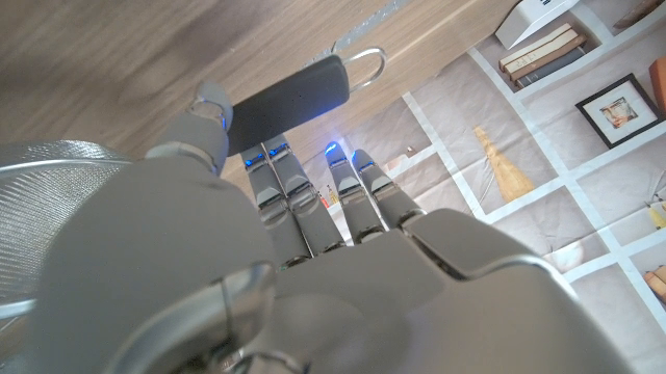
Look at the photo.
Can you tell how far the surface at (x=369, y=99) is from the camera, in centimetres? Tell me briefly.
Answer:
42.5 cm or so.
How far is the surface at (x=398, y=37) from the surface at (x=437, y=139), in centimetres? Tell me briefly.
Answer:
~23.3 cm
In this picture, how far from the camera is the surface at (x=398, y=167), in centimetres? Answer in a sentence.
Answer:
That's 48.4 cm.
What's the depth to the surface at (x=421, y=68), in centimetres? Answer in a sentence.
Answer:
It's about 43.5 cm away.
